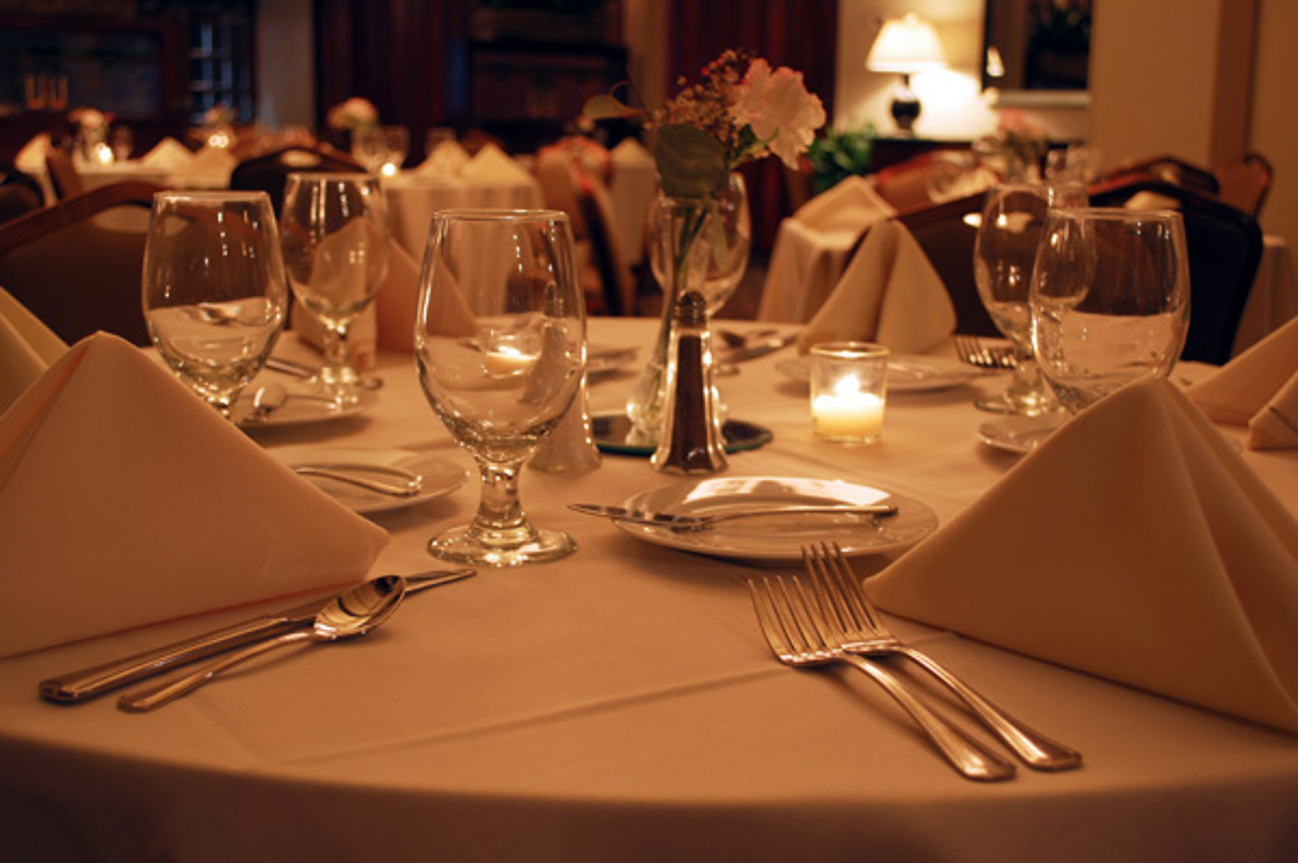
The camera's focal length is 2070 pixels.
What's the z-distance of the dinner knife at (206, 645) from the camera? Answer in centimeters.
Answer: 86.2 cm
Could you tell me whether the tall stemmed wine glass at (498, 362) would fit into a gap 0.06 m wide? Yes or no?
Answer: no
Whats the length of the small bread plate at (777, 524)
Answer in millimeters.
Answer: 156 mm
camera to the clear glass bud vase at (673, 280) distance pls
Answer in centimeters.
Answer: 131.0 cm
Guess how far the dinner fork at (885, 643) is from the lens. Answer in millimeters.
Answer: 864 mm
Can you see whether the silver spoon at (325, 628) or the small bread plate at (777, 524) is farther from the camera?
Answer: the small bread plate
